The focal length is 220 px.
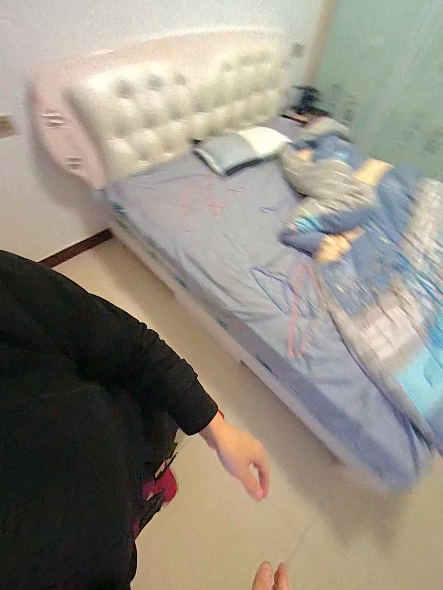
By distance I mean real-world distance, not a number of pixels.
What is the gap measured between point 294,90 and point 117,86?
5.166 ft

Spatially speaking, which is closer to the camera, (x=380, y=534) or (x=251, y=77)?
(x=380, y=534)

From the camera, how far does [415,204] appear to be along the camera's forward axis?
1.296 meters

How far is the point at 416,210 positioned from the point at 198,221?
1.246m

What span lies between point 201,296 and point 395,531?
4.117 feet

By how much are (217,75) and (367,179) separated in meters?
1.163

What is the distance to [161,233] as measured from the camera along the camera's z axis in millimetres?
1222

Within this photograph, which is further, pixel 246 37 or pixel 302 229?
pixel 246 37

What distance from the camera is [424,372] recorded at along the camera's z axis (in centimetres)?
74.5

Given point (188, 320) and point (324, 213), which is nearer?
point (324, 213)

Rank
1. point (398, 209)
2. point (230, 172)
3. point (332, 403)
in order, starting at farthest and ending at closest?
point (230, 172)
point (398, 209)
point (332, 403)

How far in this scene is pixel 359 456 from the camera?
2.725ft

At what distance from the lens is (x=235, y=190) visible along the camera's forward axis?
1442 millimetres

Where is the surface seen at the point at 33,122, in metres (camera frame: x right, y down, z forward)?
(-0.866, -0.794, 1.026)

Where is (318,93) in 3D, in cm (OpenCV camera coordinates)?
(82.8, -172.7, 190.6)

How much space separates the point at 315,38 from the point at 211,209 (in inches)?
62.42

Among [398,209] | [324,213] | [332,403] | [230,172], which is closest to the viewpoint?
[332,403]

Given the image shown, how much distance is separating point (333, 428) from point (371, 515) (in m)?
0.469

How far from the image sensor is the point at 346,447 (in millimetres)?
858

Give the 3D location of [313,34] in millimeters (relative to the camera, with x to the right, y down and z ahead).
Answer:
(659, -1863, 1591)

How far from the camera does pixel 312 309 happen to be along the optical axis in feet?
3.109

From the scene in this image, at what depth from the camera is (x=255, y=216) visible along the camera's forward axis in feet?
4.323

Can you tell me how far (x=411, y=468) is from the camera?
2.370ft
